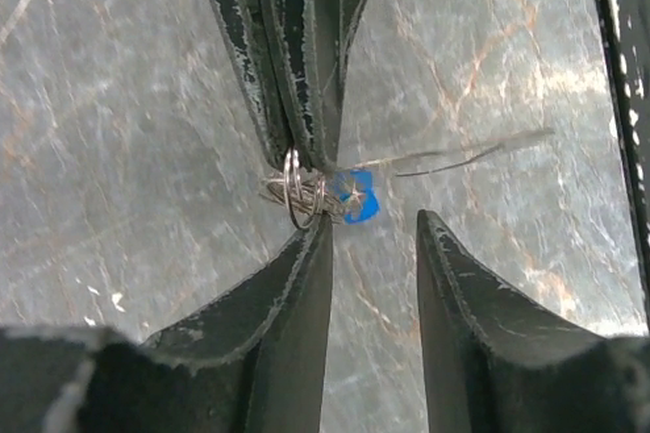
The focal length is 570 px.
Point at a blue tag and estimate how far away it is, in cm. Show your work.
Pixel: (353, 183)
Endpoints: (348, 171), (364, 220)
Apparent size = sqrt((364 - 348)**2 + (220 - 171)**2) = 52 px
True size ~ 3.2 cm
Distance = focal length * true size / apparent size = 570 * 3.2 / 52 = 35.1 cm
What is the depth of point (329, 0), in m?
0.11
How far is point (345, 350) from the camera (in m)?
0.35
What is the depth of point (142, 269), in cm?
37.2
